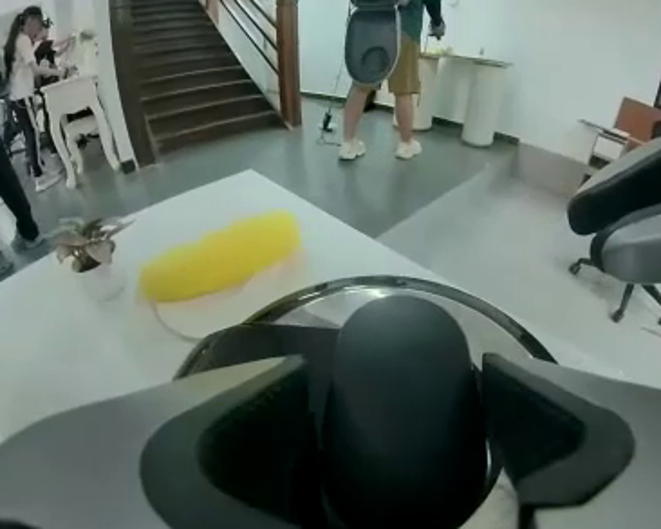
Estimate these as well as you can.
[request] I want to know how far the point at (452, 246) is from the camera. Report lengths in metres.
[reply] 1.46
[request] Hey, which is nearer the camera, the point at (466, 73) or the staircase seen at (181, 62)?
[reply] point at (466, 73)
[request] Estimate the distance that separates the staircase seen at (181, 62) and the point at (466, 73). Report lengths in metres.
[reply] 2.92
